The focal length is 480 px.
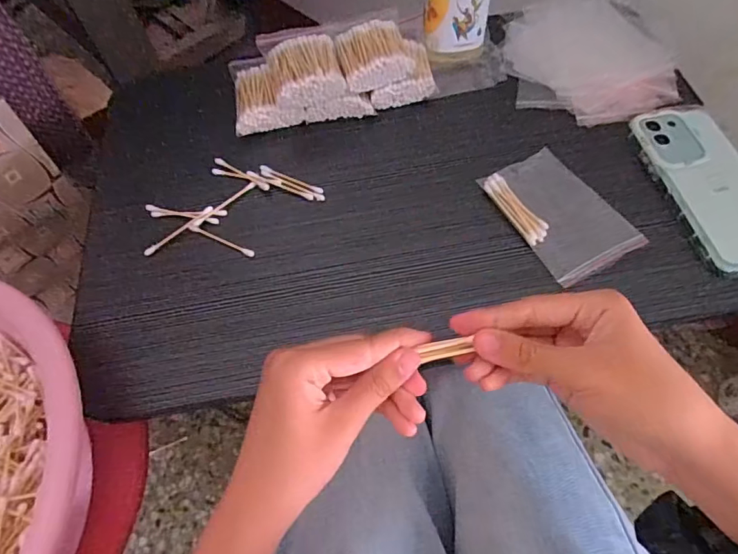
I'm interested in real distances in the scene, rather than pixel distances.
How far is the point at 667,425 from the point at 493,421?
0.470 feet

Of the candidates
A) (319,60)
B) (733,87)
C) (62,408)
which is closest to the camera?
(62,408)

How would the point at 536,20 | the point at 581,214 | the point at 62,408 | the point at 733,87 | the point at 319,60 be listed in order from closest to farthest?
the point at 62,408
the point at 581,214
the point at 319,60
the point at 536,20
the point at 733,87

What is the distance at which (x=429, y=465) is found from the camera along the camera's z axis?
1.245 ft

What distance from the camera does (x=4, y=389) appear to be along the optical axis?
37.4cm

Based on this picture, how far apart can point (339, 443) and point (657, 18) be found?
592 mm

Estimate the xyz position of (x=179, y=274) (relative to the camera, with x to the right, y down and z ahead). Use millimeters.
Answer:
(-181, -2, 462)

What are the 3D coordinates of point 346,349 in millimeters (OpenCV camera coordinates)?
(-12, 38, 253)

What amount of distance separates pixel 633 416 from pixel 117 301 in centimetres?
40.2

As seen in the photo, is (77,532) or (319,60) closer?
(77,532)

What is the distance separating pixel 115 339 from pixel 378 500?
26.4cm

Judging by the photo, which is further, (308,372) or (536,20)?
(536,20)

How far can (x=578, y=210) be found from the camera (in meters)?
0.408

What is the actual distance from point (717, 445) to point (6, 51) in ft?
2.174

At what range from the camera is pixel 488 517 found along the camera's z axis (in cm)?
34.3

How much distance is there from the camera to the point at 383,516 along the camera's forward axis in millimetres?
343

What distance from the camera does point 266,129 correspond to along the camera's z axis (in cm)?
48.0

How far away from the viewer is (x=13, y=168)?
540mm

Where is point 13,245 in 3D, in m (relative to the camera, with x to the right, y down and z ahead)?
(-0.456, -0.040, 0.622)

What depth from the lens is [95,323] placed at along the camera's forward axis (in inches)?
16.23

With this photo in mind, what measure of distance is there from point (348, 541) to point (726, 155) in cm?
43.7

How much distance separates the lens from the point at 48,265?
67.8cm

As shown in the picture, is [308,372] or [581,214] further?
[581,214]
